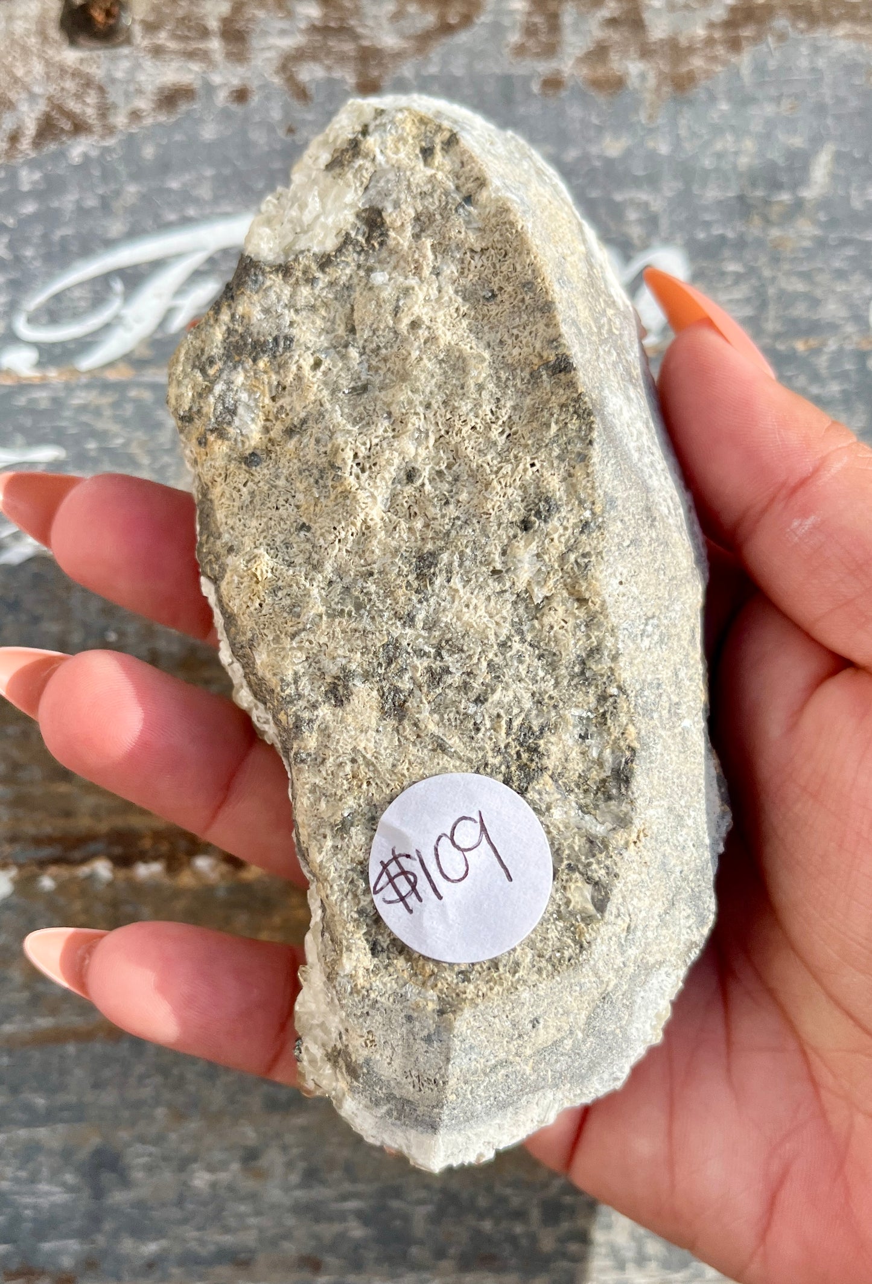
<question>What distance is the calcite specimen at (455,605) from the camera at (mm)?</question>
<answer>I'd estimate 191 mm.</answer>
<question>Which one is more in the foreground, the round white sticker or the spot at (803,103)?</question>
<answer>The round white sticker is nearer.</answer>
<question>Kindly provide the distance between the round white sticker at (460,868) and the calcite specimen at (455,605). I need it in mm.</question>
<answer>My estimate is 34 mm.</answer>
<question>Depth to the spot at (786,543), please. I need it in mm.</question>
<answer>The camera is 213 mm from the spot at (786,543).</answer>
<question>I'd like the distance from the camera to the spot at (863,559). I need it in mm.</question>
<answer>206 mm, roughly.</answer>
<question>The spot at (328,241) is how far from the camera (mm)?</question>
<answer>The spot at (328,241) sits about 197 mm away.</answer>
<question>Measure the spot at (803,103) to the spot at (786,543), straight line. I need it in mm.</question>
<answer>~118 mm</answer>
